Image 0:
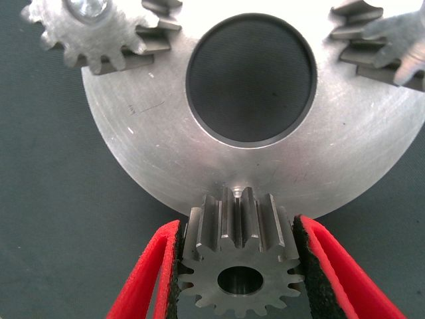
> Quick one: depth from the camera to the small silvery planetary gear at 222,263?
8.1 cm from the camera.
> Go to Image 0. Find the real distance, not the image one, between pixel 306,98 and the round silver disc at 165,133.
It's about 5.8 cm.
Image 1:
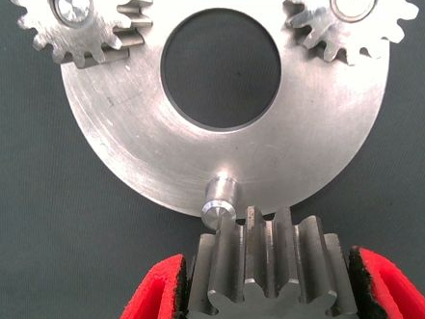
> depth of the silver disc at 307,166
About 16.3 cm from the camera.
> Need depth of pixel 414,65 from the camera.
Around 14.6 cm.
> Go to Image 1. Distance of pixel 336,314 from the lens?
I'd estimate 7.6 cm.
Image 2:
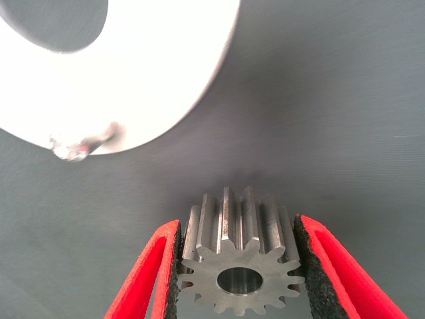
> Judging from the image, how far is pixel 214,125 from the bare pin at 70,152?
5.8 cm or so.
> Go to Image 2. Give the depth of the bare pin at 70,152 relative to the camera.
Estimated at 9.6 cm.
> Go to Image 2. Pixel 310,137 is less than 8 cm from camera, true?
No.
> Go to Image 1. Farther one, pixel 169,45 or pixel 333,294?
Pixel 169,45 is deeper.
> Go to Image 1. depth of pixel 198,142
It's roughly 16.4 cm from the lens.
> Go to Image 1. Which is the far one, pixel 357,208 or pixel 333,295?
Pixel 357,208 lies farther out.
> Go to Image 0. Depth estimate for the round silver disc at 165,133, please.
10.6 cm, roughly.
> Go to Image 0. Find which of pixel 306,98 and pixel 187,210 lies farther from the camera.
Pixel 187,210 is the farther one.
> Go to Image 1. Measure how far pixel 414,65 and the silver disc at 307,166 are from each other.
I'd say 6.0 cm.
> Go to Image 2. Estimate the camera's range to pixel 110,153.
I'd estimate 12.5 cm.
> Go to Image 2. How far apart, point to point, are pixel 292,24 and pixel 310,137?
It's about 4.5 cm.
